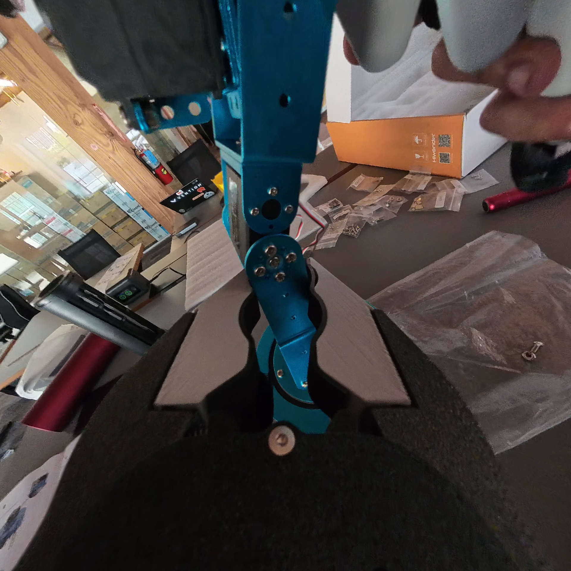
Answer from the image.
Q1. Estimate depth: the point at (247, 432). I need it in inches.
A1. Looking through the camera, the point at (247, 432) is about 8.6 inches away.

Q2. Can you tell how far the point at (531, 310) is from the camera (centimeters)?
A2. In this image, the depth of the point at (531, 310) is roughly 20.9 centimeters.

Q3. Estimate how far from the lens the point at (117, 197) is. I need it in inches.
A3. Looking through the camera, the point at (117, 197) is about 141.4 inches away.

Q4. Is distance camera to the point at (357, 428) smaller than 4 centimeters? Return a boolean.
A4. false

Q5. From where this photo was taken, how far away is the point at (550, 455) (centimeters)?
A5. The range from the camera to the point at (550, 455) is 15.8 centimeters.

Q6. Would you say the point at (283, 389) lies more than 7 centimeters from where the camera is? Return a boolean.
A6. true

